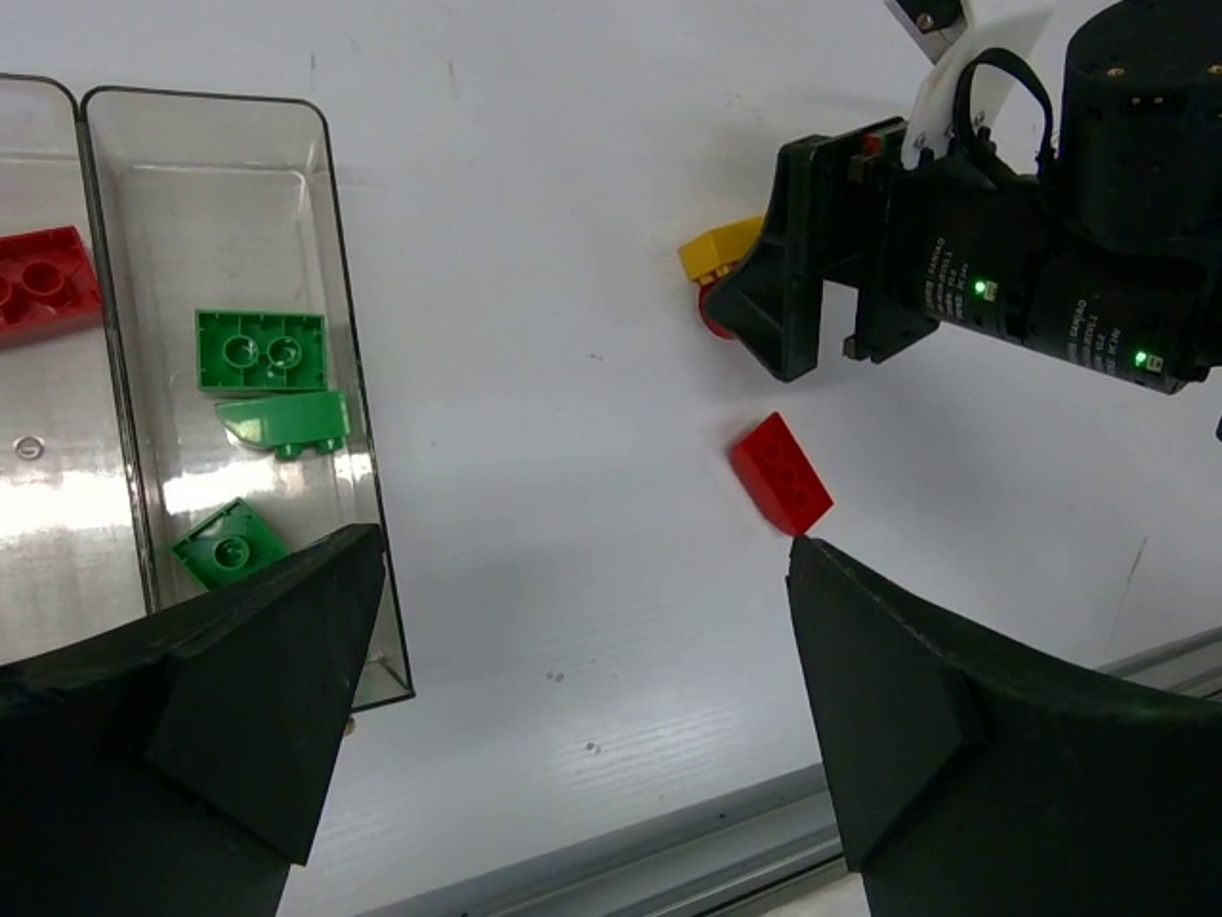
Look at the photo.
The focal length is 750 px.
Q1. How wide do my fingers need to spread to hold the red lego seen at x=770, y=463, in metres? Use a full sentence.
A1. Side to side, the width of the red lego seen at x=770, y=463 is about 0.037m.

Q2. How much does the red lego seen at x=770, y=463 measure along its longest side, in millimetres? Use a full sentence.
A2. The longest visible dimension of the red lego seen at x=770, y=463 is 63mm.

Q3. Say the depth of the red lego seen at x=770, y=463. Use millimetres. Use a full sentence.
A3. The red lego seen at x=770, y=463 appears at a camera distance of 402mm.

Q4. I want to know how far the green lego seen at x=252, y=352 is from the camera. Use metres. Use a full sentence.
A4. The range from the camera to the green lego seen at x=252, y=352 is 0.301m.

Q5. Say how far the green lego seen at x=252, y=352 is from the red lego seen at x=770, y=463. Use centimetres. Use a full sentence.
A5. Between the green lego seen at x=252, y=352 and the red lego seen at x=770, y=463, the distance is 25.5cm.

